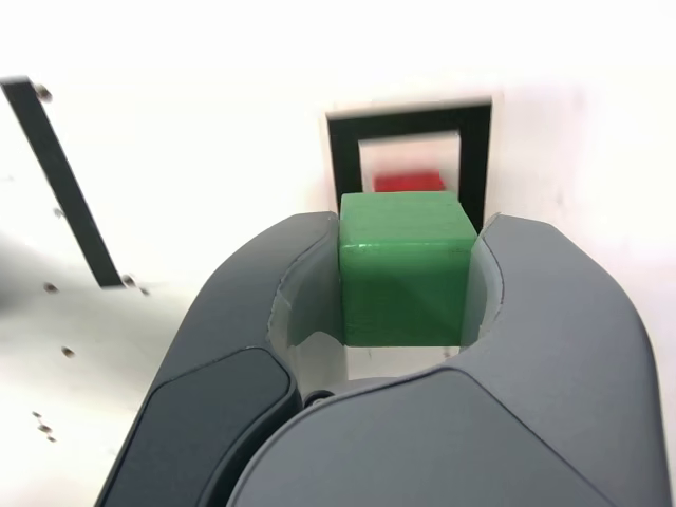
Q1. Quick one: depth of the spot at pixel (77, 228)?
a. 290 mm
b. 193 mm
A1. a. 290 mm

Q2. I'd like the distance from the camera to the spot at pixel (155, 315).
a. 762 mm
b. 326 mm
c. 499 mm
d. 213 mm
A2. b. 326 mm

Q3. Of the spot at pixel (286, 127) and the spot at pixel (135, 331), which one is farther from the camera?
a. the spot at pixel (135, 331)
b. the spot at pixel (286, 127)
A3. a. the spot at pixel (135, 331)

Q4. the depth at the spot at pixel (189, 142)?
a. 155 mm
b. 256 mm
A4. b. 256 mm

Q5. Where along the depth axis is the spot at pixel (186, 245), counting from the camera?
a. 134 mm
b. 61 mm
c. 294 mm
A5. c. 294 mm

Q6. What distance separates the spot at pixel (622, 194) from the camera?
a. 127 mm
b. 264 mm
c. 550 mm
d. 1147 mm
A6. b. 264 mm

